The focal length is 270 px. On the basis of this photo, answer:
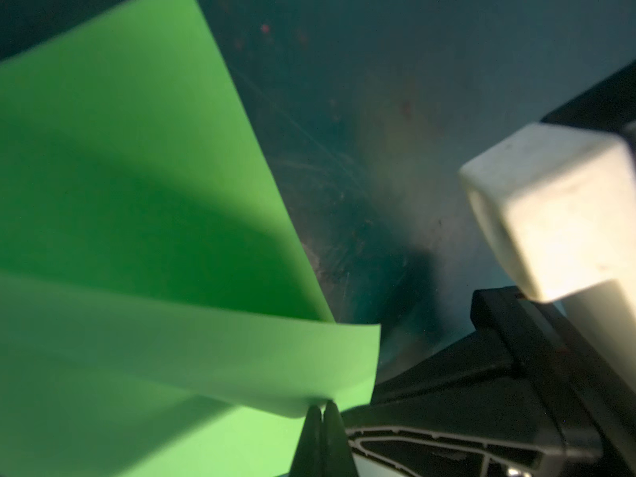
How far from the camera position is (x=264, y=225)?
0.276 feet

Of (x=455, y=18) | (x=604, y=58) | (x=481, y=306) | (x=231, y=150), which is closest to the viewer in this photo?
(x=231, y=150)

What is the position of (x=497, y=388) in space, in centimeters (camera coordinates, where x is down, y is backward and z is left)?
(5.2, -9.6, -6.7)

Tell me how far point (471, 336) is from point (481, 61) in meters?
0.109

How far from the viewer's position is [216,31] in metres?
0.065

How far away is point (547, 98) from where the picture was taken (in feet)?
0.459

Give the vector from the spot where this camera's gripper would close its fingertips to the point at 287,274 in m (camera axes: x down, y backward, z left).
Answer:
(-0.042, -0.001, 0.012)

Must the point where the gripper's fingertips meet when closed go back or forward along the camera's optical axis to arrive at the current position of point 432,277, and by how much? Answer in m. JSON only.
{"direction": "forward", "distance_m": 0.044}

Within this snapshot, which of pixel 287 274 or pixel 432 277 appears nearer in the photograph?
pixel 287 274

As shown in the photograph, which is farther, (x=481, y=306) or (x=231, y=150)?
(x=481, y=306)

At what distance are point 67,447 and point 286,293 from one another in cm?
7.4

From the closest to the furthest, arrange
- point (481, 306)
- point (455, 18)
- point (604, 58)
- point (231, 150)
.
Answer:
point (231, 150) → point (455, 18) → point (481, 306) → point (604, 58)

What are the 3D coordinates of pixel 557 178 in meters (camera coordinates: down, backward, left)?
(-0.010, -0.048, -0.044)

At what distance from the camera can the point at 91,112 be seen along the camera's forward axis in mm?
59

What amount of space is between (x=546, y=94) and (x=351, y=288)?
0.141 metres

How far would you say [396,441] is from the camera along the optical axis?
0.114 metres

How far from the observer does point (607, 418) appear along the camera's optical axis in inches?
3.13

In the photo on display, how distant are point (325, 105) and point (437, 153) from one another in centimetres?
5.6

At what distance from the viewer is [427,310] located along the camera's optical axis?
0.466 feet

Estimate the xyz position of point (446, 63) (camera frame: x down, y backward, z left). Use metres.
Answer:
(-0.061, -0.101, -0.048)

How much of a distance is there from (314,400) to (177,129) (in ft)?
0.323

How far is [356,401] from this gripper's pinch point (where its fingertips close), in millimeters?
30

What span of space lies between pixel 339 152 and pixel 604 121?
0.203 feet

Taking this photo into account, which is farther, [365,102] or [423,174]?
[423,174]

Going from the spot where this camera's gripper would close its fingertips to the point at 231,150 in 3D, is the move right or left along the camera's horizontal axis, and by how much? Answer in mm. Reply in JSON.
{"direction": "left", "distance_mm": 24}

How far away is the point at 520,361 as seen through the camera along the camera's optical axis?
0.324 ft

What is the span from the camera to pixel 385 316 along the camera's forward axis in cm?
12.6
